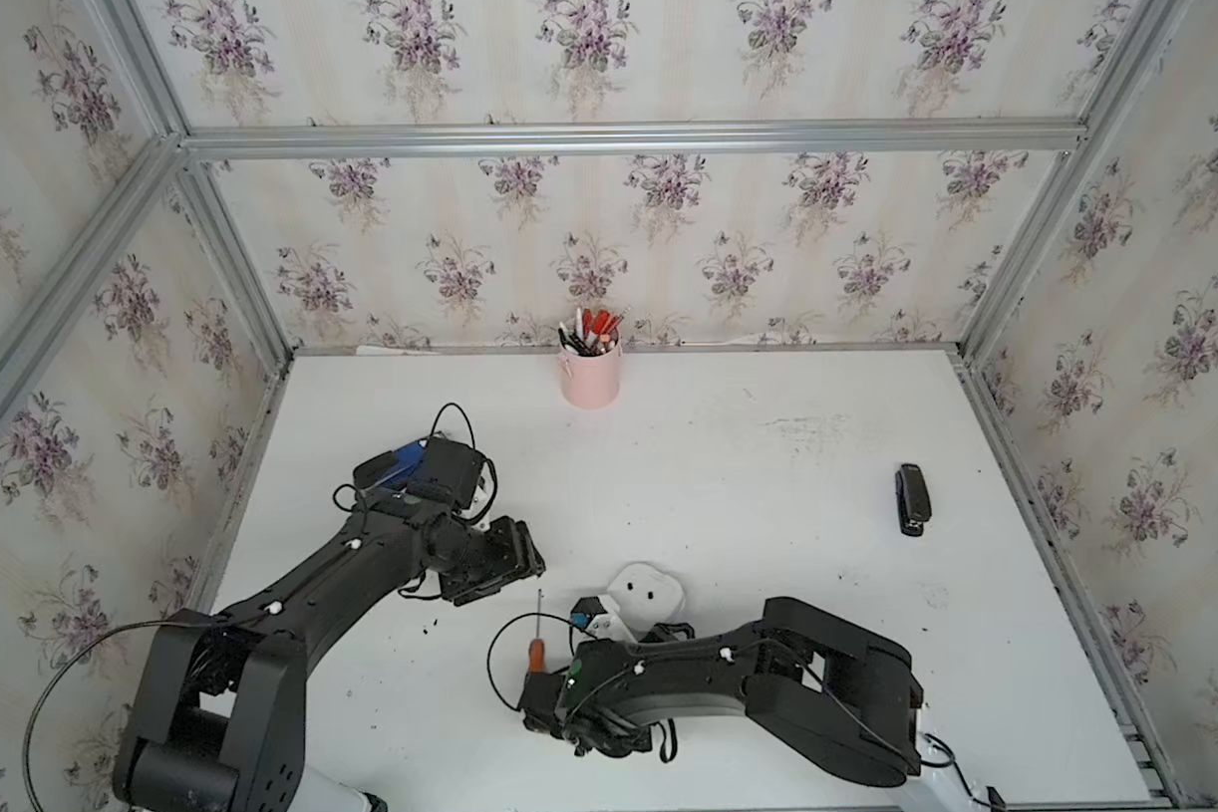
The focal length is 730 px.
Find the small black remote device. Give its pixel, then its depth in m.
(913, 502), 0.996 m
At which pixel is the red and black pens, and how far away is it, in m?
(592, 334), 1.111 m
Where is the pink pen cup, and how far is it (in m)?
(588, 382), 1.140 m
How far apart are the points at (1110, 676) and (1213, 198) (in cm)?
58.6
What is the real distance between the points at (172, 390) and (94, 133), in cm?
31.9
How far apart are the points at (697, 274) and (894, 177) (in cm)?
31.6
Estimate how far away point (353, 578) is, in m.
0.546
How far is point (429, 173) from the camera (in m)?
1.033
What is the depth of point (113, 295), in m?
0.869
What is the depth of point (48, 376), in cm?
70.6
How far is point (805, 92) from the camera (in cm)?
95.3
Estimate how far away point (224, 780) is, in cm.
43.4
